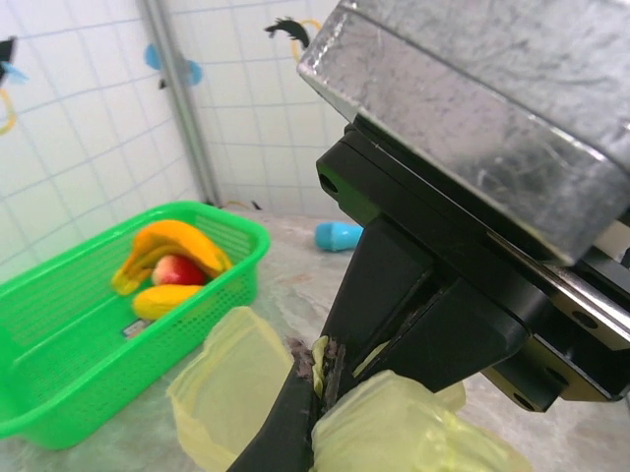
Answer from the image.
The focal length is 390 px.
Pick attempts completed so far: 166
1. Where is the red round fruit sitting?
It is in the green basket, next to the yellow fruit.
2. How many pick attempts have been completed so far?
So far, 166 pick attempts have been completed.
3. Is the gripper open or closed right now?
It looks closed.
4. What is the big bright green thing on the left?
It is a green plastic basket.
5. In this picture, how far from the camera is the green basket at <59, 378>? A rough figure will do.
483 millimetres
